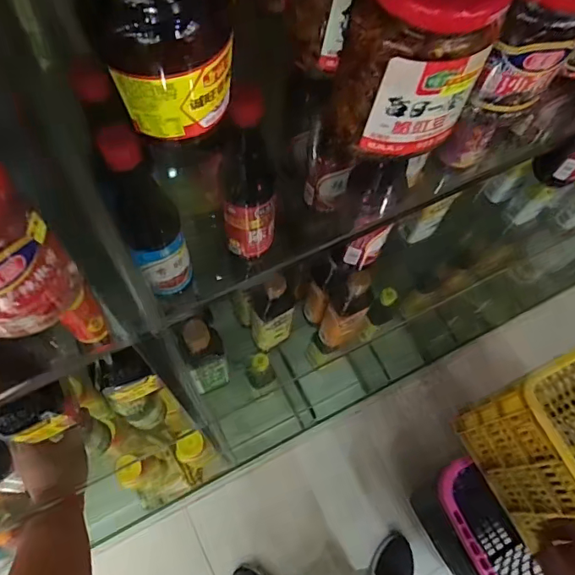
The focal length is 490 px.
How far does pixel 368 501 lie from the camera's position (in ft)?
4.669

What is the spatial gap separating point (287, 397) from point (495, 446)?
21.60 inches

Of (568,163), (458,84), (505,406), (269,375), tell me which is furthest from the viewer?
(269,375)

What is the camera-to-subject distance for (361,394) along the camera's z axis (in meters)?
1.339

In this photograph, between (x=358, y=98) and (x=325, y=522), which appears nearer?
(x=358, y=98)

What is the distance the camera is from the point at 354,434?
4.789 feet

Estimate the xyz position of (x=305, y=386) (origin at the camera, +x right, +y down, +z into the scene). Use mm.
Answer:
(48, 268, 1291)

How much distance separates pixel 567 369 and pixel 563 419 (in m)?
0.156

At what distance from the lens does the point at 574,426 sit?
3.862 ft

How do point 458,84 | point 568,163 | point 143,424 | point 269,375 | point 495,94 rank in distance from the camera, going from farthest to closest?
point 269,375 > point 143,424 > point 568,163 > point 495,94 > point 458,84

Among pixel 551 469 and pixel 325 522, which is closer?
pixel 551 469

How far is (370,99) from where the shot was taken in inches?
10.05

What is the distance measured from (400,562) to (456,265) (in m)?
0.870

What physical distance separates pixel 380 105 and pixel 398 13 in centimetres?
4.2

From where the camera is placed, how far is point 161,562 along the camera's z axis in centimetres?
130.6

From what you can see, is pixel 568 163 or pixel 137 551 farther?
pixel 137 551

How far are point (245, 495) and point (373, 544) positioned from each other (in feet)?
1.319

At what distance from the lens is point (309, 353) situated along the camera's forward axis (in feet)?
3.810

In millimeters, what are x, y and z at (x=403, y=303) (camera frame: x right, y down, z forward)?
(279, 43, 1177)

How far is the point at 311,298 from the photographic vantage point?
0.809 meters

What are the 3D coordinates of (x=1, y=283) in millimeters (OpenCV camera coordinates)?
(-113, -1, 190)

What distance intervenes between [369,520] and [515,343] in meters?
0.738

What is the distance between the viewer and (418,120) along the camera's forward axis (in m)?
0.260
